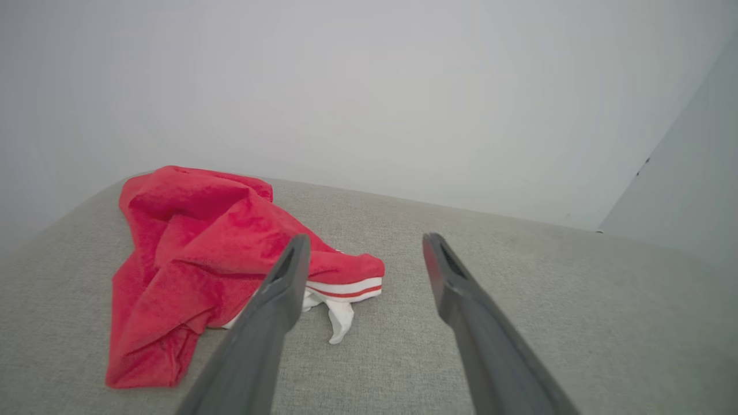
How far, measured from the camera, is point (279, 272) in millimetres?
87

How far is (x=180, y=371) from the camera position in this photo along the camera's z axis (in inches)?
7.41

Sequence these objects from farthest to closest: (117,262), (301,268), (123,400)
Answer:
1. (117,262)
2. (123,400)
3. (301,268)

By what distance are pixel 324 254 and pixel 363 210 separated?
0.604 ft

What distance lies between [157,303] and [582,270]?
18.36 inches

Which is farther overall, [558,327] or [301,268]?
[558,327]

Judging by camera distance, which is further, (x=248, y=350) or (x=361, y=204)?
(x=361, y=204)

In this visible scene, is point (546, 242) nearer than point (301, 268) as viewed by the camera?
No

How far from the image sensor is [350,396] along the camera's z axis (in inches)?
7.81

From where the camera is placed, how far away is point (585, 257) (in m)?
0.401

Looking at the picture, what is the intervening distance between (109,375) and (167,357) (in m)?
0.034

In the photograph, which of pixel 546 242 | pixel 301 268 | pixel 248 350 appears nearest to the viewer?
pixel 248 350

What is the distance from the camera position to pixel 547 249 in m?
0.403

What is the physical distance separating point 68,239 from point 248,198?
9.42 inches

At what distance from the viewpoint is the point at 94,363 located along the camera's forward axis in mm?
188

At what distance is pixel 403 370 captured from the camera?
218 mm

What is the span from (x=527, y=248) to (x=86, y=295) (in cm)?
49.4

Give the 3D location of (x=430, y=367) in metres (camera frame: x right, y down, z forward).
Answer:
(0.051, 0.133, 0.224)

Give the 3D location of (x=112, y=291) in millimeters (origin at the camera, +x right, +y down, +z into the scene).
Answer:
(-211, 76, 229)

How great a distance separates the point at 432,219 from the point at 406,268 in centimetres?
12.8

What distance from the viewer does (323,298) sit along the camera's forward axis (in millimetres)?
236

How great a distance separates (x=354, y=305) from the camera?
0.859 ft

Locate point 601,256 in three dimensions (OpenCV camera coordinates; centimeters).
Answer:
(35.2, 8.5, 41.4)
